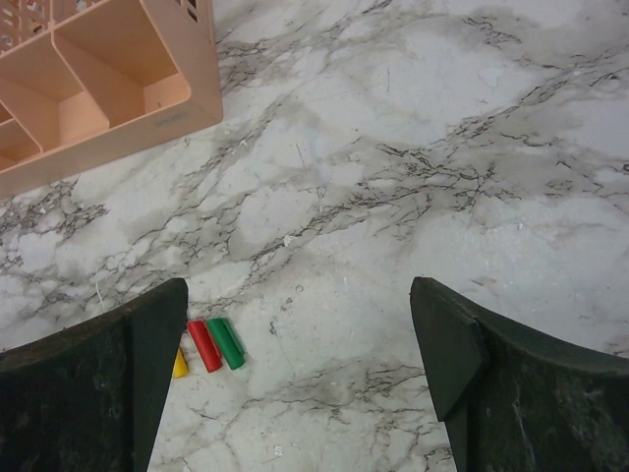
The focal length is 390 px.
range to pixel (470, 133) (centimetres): 25.1
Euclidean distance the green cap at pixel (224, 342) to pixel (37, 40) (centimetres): 26.4
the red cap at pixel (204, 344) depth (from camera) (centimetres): 29.2
